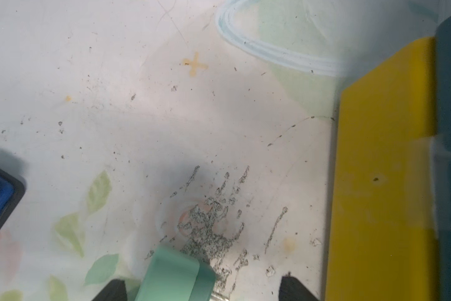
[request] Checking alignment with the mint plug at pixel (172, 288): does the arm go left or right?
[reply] left
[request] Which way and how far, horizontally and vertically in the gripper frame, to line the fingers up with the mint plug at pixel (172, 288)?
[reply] 2.0 cm left, then 4.4 cm down
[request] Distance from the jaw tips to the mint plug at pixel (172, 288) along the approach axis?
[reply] about 2.6 cm
